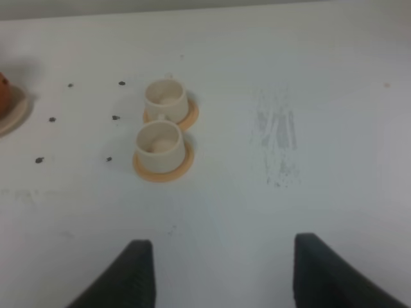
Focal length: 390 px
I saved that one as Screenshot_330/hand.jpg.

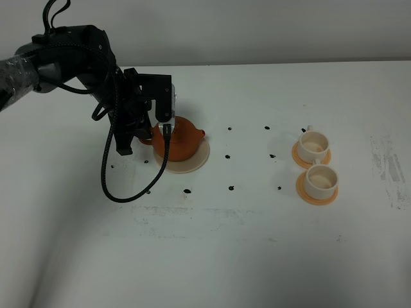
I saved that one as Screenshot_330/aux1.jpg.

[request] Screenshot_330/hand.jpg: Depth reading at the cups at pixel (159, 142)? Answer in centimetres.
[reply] Roughly 47.2 centimetres from the viewpoint.
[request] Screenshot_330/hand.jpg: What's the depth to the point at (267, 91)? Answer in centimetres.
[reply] That's 53.3 centimetres.
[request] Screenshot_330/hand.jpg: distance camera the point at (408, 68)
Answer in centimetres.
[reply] 53.5 centimetres or so.
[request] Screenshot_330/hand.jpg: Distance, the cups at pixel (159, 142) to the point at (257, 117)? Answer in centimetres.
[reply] Somewhere around 13.2 centimetres.
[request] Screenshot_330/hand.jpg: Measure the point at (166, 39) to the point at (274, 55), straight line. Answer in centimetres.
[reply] approx 18.1 centimetres
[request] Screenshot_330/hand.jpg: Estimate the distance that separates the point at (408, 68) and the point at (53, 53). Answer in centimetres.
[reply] The distance is about 54.2 centimetres.
